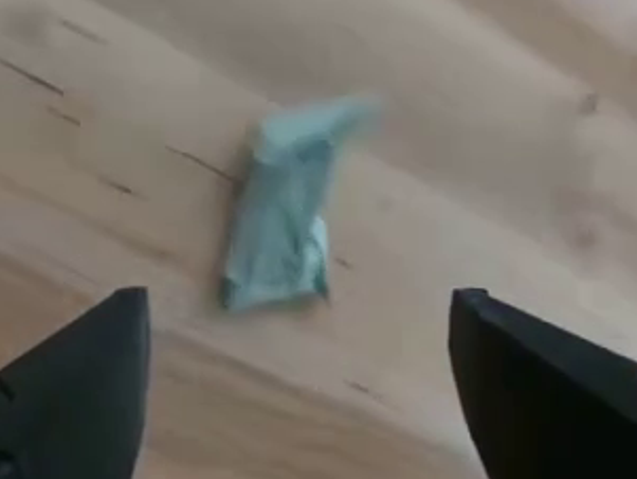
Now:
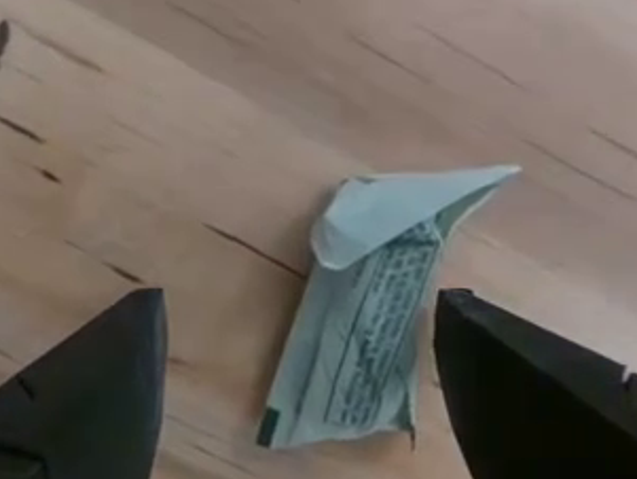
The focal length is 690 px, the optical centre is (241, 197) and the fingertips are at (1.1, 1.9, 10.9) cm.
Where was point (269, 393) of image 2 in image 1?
[225, 270]
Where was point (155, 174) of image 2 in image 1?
[141, 116]
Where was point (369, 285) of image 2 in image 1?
[291, 187]
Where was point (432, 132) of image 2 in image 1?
[315, 77]
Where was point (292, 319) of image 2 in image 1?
[236, 215]
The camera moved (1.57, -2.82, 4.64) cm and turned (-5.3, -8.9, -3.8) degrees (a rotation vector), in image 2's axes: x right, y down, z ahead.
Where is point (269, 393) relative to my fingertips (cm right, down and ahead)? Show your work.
In image 1: (225, 270)
Lens distortion: small
Without the rotation = (225, 270) rotated by (5.3, 8.9, 3.8) degrees = (330, 208)
Disparity in y = 208 − 393 = -185 px
Pixels from centre = 208 − 197 = 11 px
Depth = (focal length × move down − pixels from centre × move ahead) ÷ disparity = (690 × (-2.82) − 11 × 4.64) ÷ (-185) = (-1945.8 − 51.04) ÷ (-185) = -1996.84 ÷ (-185) = 10.8 cm
Right of the camera = (x − centre x) × depth ÷ focal length = (269 − 241) × 10.8 ÷ 690 = 0.4 cm
Down from the camera = (y − centre y) × depth ÷ focal length = (393 − 197) × 10.8 ÷ 690 = 3.1 cm
Offset = (right, down, depth) − fingertips = (0.4, 3.1, 10.8) − (1.1, 1.9, 10.9) = (-0.7, 1.2, -0.1) cm
Would the fingertips close on that exact spot? maybe
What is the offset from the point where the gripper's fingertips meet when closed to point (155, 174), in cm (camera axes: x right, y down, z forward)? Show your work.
In image 1: (141, 116)
Lens distortion: small
Without the rotation = (141, 116) rotated by (5.3, 8.9, 3.8) degrees = (256, 48)
Disparity in y = 48 − 174 = -126 px
Pixels from centre = 48 − 197 = -149 px
Depth = (focal length × move down − pixels from centre × move ahead) ÷ disparity = (690 × (-2.82) − (-149) × 4.64) ÷ (-126) = (-1945.8 − (-691.36)) ÷ (-126) = -1254.44 ÷ (-126) = 10.0 cm
Right of the camera = (x − centre x) × depth ÷ focal length = (155 − 241) × 10.0 ÷ 690 = -1.2 cm
Down from the camera = (y − centre y) × depth ÷ focal length = (174 − 197) × 10.0 ÷ 690 = -0.3 cm
Offset = (right, down, depth) − fingertips = (-1.2, -0.3, 10.0) − (1.1, 1.9, 10.9) = (-2.3, -2.2, -0.9) cm
Would the fingertips close on that exact spot? no
